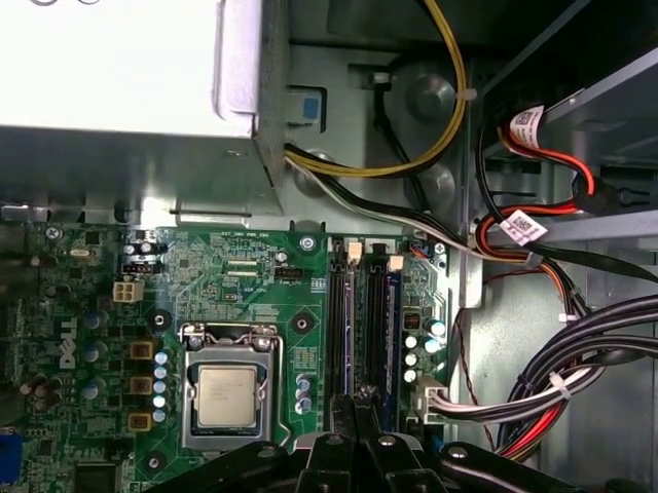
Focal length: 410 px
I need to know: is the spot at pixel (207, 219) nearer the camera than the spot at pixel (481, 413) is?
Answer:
no
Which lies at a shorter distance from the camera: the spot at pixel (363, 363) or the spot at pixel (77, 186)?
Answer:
the spot at pixel (77, 186)
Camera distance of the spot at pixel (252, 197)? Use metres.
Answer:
0.162 metres
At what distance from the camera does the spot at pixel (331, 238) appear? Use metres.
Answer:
0.220 metres
